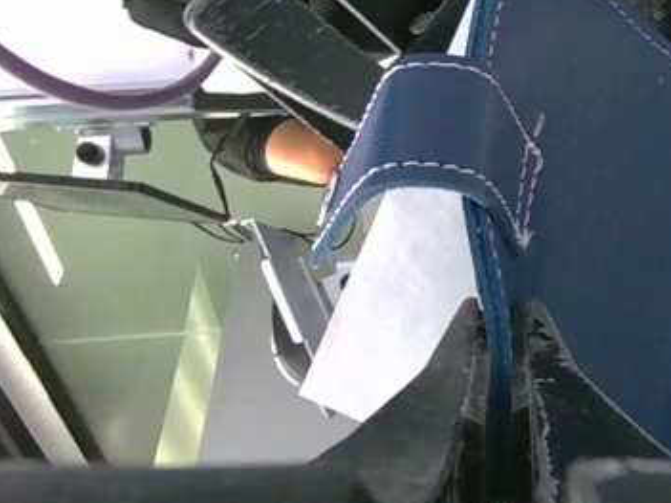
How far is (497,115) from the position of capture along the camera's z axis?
0.407 ft

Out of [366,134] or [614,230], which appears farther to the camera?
[614,230]

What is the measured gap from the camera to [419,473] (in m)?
0.07

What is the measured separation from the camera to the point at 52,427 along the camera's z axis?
3.86m

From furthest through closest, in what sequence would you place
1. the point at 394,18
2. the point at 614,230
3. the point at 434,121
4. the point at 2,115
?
the point at 2,115 → the point at 394,18 → the point at 614,230 → the point at 434,121

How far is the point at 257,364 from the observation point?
9.065ft

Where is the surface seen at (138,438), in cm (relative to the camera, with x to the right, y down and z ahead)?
(-91.4, 89.7, 431.8)

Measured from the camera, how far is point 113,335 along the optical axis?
3.96 m

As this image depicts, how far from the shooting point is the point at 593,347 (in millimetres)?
152

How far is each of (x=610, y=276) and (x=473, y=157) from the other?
55 mm

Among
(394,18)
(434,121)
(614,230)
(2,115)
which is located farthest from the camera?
(2,115)

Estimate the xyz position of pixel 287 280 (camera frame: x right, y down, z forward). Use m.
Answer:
(-0.039, 0.025, 0.783)

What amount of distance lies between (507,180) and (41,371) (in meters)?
3.97

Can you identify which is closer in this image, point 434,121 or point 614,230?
point 434,121

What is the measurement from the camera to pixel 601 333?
0.15m

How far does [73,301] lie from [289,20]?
3725mm

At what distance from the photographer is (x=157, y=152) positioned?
96.2 centimetres

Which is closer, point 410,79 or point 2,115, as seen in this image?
point 410,79

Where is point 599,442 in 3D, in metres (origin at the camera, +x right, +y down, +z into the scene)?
(0.026, 0.019, 0.079)

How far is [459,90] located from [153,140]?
2.819 feet

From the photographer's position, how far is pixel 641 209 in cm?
16.4

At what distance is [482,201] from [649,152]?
0.199 ft

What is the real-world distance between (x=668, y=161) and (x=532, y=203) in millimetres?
45
